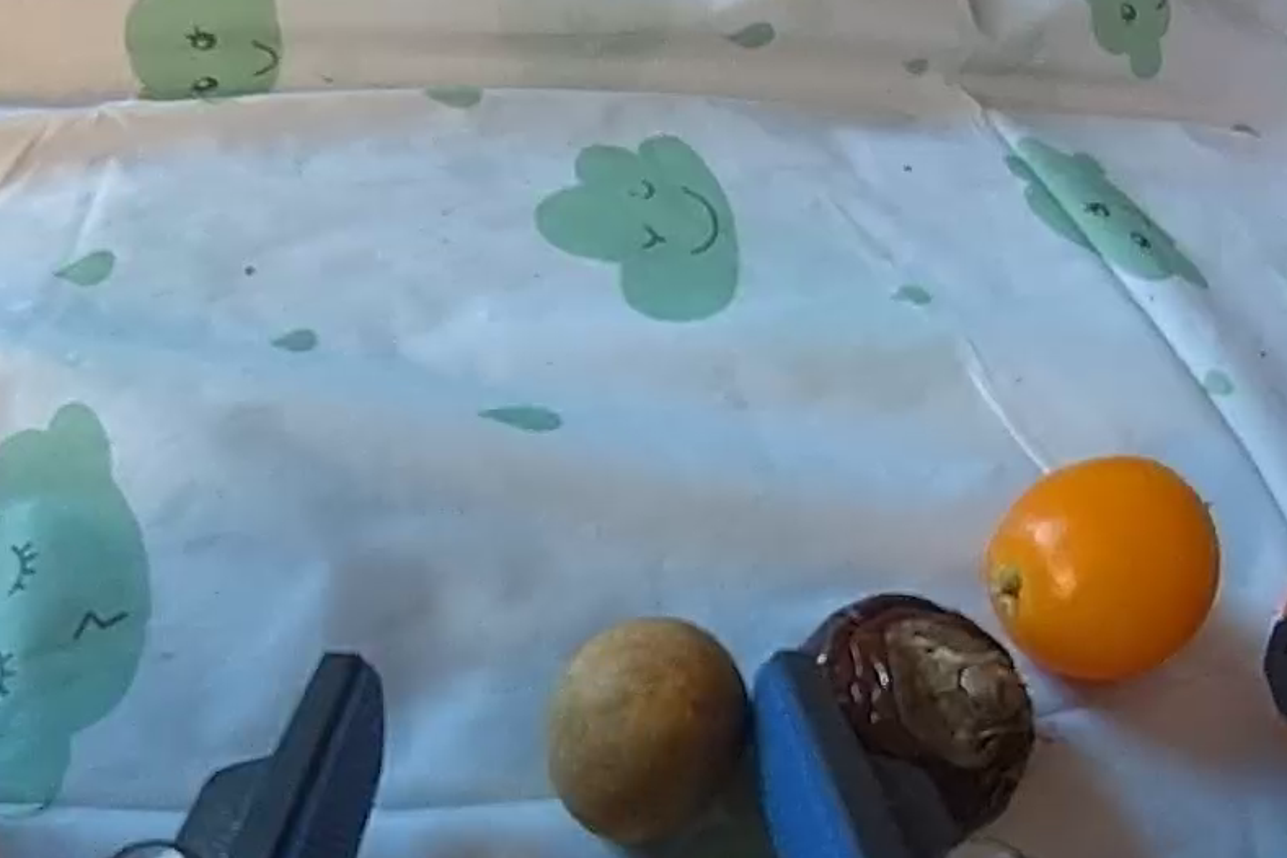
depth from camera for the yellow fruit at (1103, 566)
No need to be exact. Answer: 13 cm
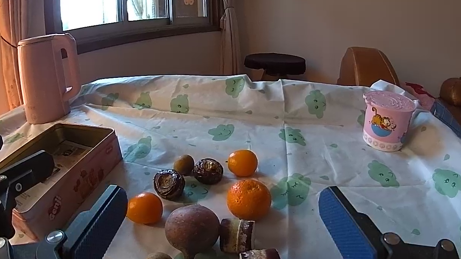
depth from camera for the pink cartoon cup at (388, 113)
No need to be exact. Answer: 30 cm
